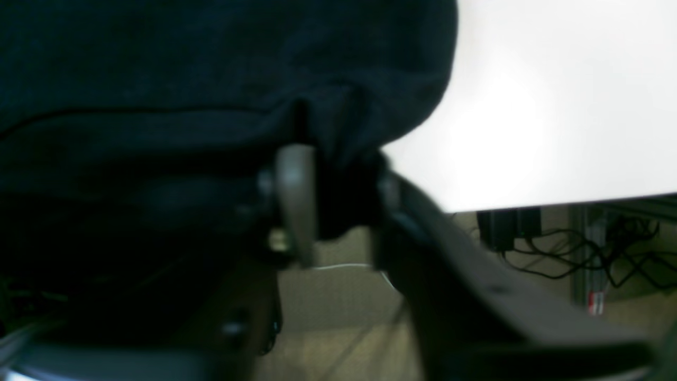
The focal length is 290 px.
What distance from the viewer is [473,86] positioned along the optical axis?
124 millimetres

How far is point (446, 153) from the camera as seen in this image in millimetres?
128

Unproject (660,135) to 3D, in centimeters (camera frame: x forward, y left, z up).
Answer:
(13.0, -14.7, 2.5)

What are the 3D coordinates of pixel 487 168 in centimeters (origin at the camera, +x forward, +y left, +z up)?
(12.9, -6.6, 1.0)

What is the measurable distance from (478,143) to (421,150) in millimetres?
26

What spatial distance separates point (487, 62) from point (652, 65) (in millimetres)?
75

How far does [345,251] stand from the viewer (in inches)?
32.93

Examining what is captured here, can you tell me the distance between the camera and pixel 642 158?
13.1cm

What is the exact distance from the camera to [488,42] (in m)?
0.122

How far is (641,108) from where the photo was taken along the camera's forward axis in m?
0.128

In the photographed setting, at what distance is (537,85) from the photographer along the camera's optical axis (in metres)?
0.124

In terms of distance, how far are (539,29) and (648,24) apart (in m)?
0.050

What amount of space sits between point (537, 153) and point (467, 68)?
4.9cm

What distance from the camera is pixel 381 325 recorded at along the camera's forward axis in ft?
2.843

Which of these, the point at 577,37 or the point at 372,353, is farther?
the point at 372,353

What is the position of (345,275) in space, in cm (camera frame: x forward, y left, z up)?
(84.5, -1.6, -24.6)

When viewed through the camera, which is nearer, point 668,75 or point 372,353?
point 668,75

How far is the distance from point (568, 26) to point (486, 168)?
0.068 meters

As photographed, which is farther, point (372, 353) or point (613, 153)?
point (372, 353)

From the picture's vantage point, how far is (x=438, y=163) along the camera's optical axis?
0.129 meters
